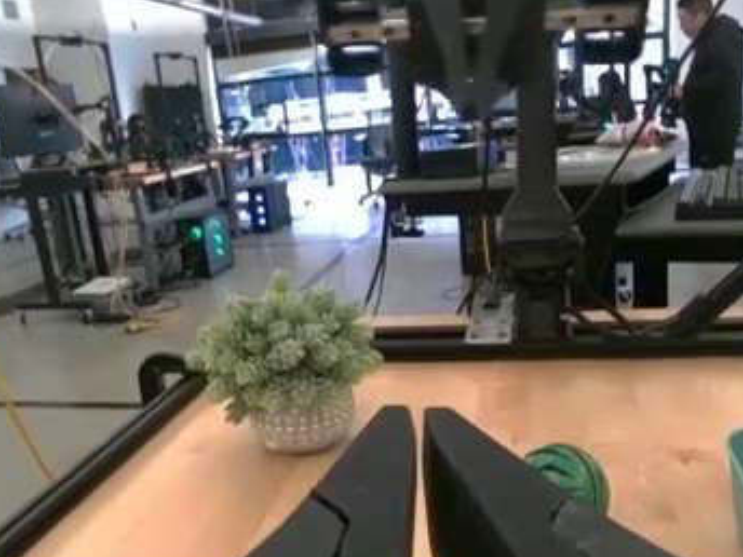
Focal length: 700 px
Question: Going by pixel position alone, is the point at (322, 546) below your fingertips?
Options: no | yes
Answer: yes

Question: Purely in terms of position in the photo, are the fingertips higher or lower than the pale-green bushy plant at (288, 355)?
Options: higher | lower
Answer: lower

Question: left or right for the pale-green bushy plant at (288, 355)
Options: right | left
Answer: left

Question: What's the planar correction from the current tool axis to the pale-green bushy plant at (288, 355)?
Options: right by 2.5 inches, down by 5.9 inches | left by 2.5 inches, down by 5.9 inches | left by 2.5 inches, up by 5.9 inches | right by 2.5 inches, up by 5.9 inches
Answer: left by 2.5 inches, down by 5.9 inches

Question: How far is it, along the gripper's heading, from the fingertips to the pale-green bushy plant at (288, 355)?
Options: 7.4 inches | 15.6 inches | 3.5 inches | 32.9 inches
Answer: 15.6 inches

